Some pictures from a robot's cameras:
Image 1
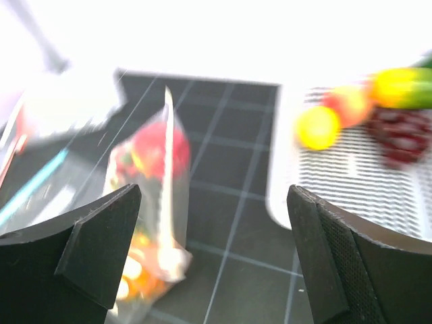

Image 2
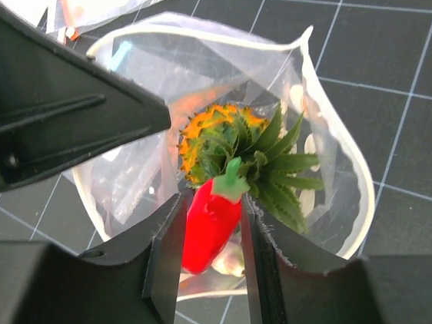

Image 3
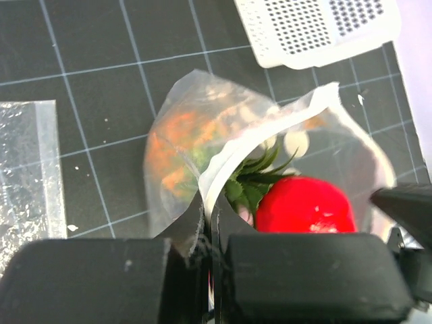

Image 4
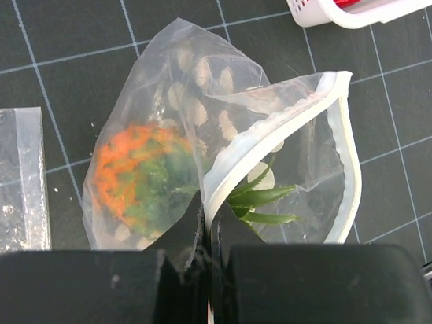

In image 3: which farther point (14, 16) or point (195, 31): point (195, 31)
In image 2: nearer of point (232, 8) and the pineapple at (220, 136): the pineapple at (220, 136)
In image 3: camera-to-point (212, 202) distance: 11.3 centimetres
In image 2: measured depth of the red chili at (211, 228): 17.9 centimetres
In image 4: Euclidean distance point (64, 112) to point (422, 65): 48.7 centimetres
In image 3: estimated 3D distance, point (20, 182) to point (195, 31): 33.5 centimetres
